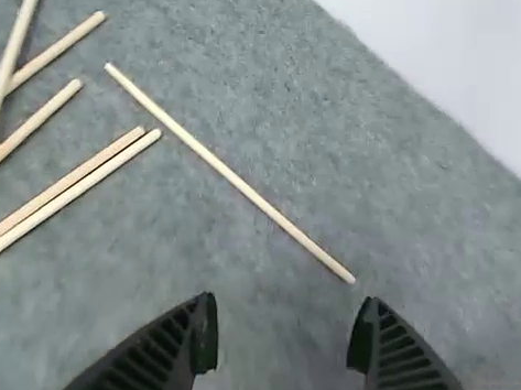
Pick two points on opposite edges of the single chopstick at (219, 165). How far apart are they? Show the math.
True size: about 21.3 cm
Edge pixels: (104, 65), (354, 283)
Size in pixels = sqrt((354 - 104)^2 + (283 - 65)^2) = 332 px
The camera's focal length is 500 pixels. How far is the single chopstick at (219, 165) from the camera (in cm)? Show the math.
Depth = focal length * true size / size in pixels = 500 * 21.3 / 332 = 32.1 cm
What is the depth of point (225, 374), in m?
0.291
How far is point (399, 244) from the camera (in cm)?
35.7
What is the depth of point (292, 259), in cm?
32.5
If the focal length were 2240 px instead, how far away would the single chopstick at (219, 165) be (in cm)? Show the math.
Depth = focal length * true size / size in pixels = 2240 * 21.3 / 332 = 143.7 cm
